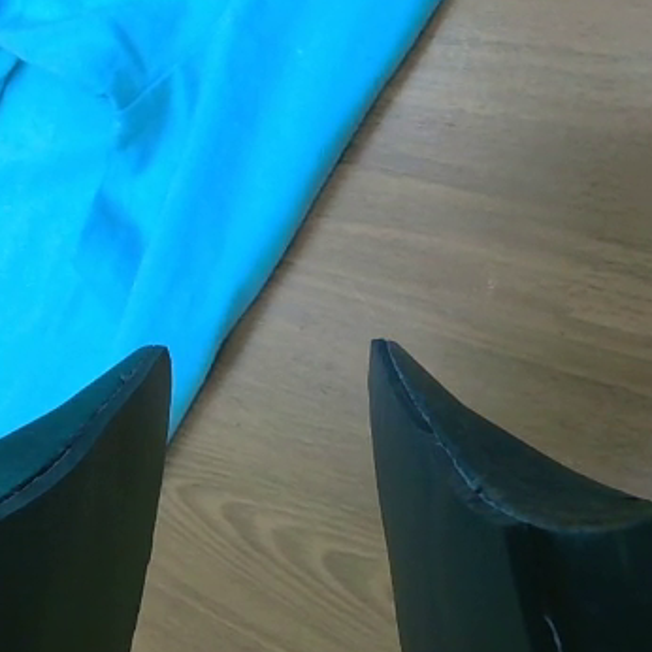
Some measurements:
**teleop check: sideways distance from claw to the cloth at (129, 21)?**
1.9 in to the left.

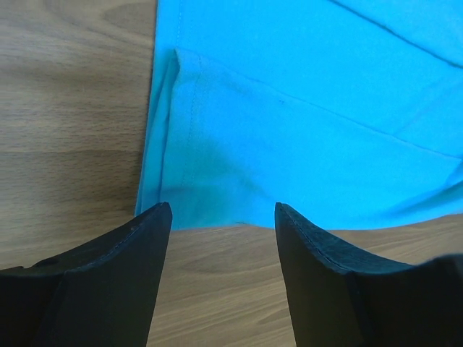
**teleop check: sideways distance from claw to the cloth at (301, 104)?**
2.0 in to the right.

